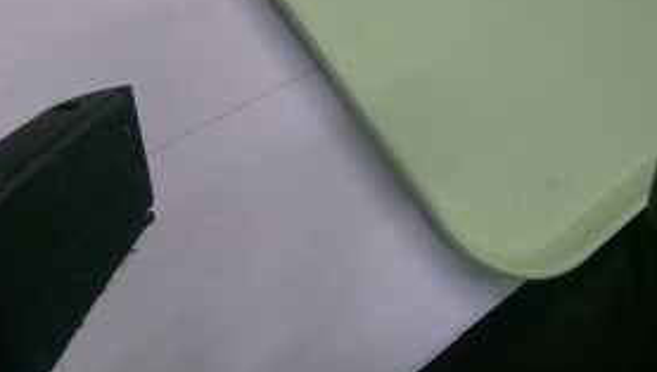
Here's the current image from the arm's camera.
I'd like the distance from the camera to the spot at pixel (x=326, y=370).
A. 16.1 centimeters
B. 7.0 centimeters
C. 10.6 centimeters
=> A.
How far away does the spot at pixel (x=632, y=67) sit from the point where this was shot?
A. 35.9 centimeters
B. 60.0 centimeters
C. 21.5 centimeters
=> C.
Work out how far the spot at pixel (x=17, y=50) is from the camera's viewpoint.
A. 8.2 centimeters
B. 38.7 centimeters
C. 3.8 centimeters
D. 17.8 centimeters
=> D.
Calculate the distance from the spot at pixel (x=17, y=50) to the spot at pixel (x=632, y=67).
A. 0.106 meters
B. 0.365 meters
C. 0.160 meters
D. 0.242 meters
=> D.
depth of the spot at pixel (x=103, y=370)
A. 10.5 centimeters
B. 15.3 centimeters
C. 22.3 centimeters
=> B.
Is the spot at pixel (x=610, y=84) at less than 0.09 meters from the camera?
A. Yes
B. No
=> B.
